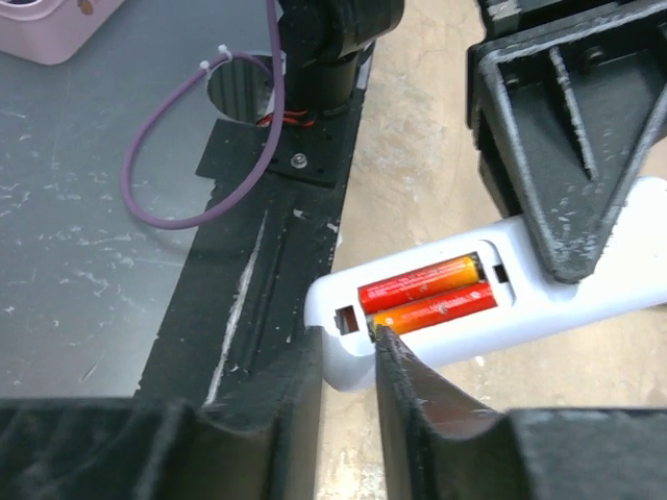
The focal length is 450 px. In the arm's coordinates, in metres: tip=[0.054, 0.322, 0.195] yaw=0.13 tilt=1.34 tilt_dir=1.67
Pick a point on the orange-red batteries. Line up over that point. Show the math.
Orange-red batteries: at (430, 293)
Spot straight below the gripper: (345, 347)
Error right in the image ≈ 0.028 m
Error up in the image ≈ 0.016 m
Image right, in the arm's axes = (cos(yaw), sin(yaw)) = (cos(0.13), sin(0.13)) = (0.992, 0.130)
Image up, in the arm's axes = (-sin(yaw), cos(yaw)) = (-0.130, 0.992)
Move = error right × image right + error up × image up = 0.028 × (0.992, 0.130) + 0.016 × (-0.130, 0.992) = (0.026, 0.020) m
New position = tip + move = (0.054, 0.322) + (0.026, 0.020) = (0.080, 0.342) m
Length of the move = √(0.026² + 0.020²) = 0.033 m
Lined up already (within 0.02 m)? 0.033 ≥ 0.02, so no
